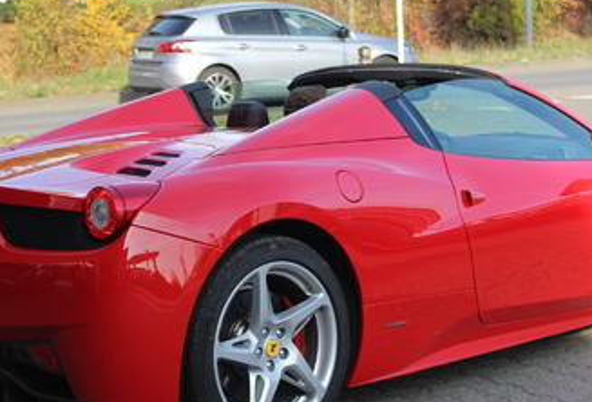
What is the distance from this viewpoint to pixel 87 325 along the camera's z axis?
372cm

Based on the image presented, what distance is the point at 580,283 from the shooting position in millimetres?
5129

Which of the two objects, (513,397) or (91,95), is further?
(91,95)

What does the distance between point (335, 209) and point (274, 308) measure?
411 millimetres

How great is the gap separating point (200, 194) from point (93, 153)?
817mm

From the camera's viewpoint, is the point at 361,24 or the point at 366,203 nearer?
the point at 366,203

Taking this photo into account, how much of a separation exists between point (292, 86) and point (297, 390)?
1.66 meters

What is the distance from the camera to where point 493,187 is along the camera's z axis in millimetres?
4802

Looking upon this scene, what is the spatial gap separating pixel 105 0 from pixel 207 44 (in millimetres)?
8458

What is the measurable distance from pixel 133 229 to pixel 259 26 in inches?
637

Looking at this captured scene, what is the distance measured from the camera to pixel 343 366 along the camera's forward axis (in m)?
4.32

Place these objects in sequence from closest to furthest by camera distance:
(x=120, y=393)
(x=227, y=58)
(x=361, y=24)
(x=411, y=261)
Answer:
(x=120, y=393) → (x=411, y=261) → (x=227, y=58) → (x=361, y=24)

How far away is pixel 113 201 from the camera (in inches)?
147

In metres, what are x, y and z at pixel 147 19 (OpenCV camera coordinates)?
(-3.54, -4.34, 28.61)

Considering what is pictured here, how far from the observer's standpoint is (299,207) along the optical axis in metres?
4.13

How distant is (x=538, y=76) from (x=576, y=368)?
62.7 feet

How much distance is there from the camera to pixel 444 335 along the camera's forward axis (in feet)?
15.3

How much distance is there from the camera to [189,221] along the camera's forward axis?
152 inches

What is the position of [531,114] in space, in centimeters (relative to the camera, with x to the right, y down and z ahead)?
(104, -38, 535)

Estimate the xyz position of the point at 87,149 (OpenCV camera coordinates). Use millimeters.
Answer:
(-822, -203, 4741)

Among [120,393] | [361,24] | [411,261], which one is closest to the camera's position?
[120,393]

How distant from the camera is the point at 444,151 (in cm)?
477
